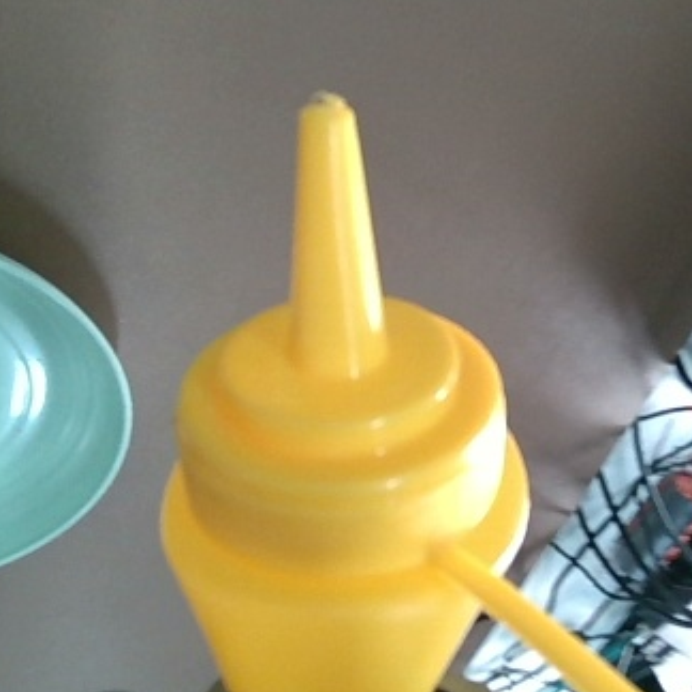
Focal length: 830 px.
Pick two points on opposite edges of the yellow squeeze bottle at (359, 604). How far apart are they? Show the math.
True size ≈ 4.2 cm
Edges: (227, 688), (526, 498)
Size in pixels = sqrt((526 - 227)^2 + (688 - 498)^2) = 354 px
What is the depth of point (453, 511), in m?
0.09
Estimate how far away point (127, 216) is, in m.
0.32
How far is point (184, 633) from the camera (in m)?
0.53
